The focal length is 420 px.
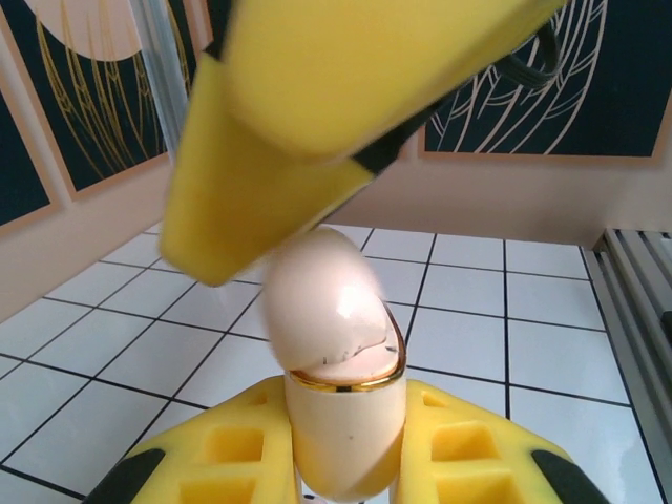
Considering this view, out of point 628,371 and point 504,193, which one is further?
point 504,193

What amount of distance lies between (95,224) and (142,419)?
1.264 ft

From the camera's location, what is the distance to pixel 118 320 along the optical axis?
0.512 metres

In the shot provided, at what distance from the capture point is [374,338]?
67 mm

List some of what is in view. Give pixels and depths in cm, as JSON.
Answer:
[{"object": "charging case", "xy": [347, 436], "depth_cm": 6.5}]

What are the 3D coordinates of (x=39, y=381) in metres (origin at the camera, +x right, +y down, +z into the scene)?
(-0.307, 0.133, 0.428)

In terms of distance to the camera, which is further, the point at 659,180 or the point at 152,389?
the point at 659,180

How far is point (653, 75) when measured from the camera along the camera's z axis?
52.0 centimetres

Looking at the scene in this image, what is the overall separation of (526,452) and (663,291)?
0.553m

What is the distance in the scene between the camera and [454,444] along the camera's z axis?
0.070 m

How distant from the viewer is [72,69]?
0.584 m

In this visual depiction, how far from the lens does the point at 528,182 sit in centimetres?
63.2

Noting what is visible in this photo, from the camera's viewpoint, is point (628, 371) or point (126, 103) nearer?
point (628, 371)

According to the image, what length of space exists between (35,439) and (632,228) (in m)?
0.780

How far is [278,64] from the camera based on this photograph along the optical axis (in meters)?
0.042

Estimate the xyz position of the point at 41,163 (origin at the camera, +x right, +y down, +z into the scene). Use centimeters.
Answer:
(-39.4, -12.3, 55.4)

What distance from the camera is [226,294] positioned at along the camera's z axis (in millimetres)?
545

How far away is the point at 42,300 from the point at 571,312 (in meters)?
0.672
